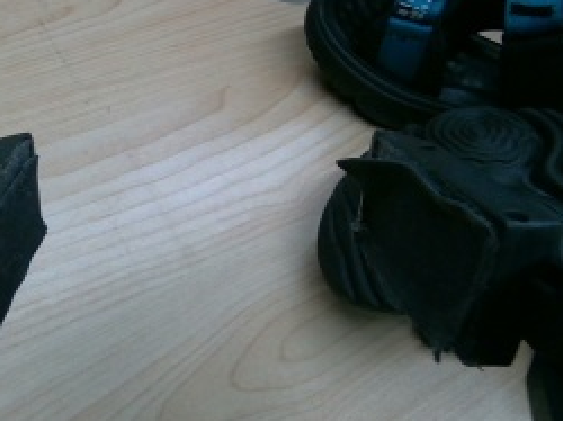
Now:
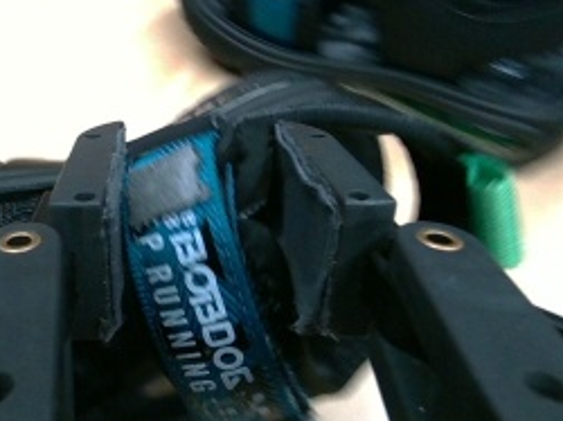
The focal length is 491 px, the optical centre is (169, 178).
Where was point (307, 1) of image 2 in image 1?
[434, 46]
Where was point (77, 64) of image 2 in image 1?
[200, 58]
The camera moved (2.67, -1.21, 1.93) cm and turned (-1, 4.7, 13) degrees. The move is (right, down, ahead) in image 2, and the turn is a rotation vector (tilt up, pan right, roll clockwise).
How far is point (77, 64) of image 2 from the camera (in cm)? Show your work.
In image 1: (200, 58)
Lens distortion: small
Corrected for the turn = (200, 58) rotated by (1, -4.7, -13) degrees = (131, 50)
Disparity in x = 131 - 77 = 54 px
Pixels from centre = 131 - 169 = -38 px
Depth = (focal length * move right - pixels from centre * move ahead) / disparity = (491 * 2.67 - (-38) * 1.93) / 54 = (1310.97 - (-73.34)) / 54 = 1384.31 / 54 = 25.6 cm
